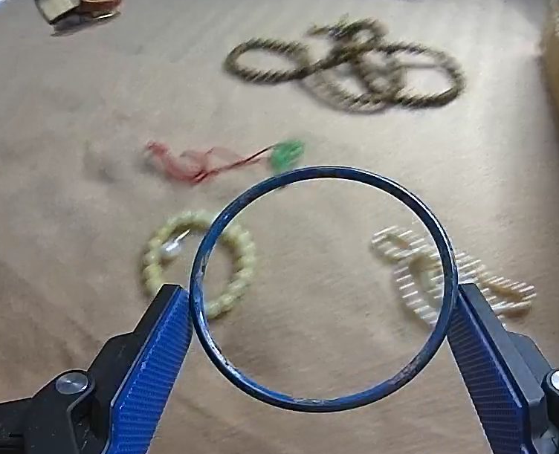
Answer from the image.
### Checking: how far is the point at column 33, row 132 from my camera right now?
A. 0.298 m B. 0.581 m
A. 0.298 m

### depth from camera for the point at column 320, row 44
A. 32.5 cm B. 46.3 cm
A. 32.5 cm

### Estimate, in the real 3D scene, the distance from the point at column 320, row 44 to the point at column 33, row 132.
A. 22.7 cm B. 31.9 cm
A. 22.7 cm

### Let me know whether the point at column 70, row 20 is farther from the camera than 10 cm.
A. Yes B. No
A. Yes

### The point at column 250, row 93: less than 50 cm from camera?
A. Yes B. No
A. Yes

